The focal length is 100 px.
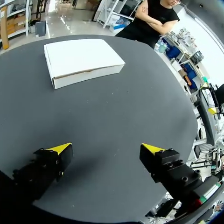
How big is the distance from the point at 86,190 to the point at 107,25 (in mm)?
3323

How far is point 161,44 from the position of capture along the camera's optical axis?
2.523 metres

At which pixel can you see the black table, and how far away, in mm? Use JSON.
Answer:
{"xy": [110, 121], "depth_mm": 219}

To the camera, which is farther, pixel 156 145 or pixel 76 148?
pixel 156 145

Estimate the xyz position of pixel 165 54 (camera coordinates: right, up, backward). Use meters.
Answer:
(2.295, 2.380, -3.203)

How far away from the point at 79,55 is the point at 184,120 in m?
0.486

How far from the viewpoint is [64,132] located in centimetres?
16.9

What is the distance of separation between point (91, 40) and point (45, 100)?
23.1 centimetres

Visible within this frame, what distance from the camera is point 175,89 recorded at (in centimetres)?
43.7

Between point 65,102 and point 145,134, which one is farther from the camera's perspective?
point 145,134

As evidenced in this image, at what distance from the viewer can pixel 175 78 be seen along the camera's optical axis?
518 millimetres

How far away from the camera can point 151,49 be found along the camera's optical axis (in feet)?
1.793

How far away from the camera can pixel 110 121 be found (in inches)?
8.59

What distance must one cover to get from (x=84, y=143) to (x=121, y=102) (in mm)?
136

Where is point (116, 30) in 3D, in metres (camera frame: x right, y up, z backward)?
(0.146, 2.227, -2.043)

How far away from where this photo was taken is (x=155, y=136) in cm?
25.6

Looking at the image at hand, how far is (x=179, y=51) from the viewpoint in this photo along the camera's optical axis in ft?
8.961

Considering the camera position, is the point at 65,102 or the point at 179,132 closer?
the point at 65,102
